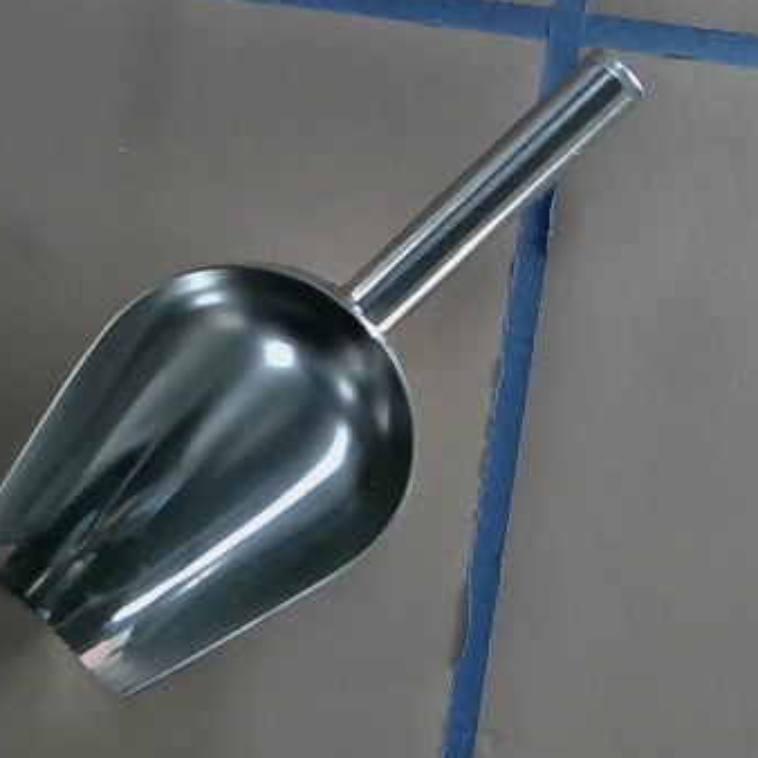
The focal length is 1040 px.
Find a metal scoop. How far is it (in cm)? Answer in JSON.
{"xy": [220, 454], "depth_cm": 30.3}
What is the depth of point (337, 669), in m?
0.34
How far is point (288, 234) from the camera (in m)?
0.33
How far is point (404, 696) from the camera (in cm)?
33.6
